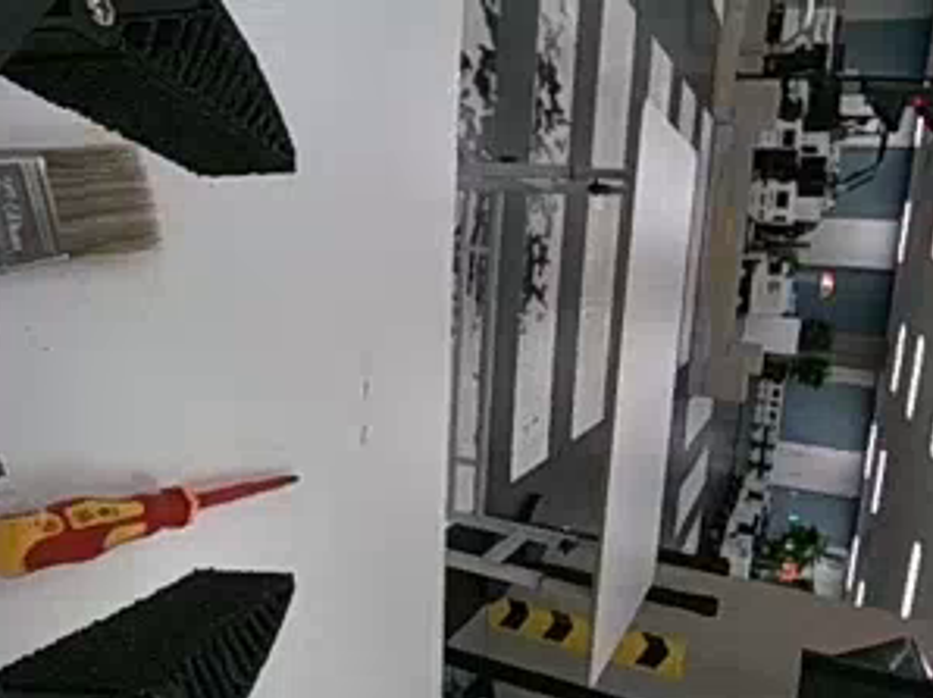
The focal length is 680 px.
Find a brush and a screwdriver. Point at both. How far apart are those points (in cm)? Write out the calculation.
Brush: at (67, 208), depth ≈ 30.4 cm
Screwdriver: at (57, 536), depth ≈ 30.2 cm
Offset across the image ≈ 14.9 cm
Depth offset = 30.4 - 30.2 = 0.2 cm
Total distance = √(offset across the image² + depth offset²) = √(14.9² + 0.2²) = 14.9 cm
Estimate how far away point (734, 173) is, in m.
6.560
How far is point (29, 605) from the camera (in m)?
0.325
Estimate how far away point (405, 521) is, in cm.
63.9
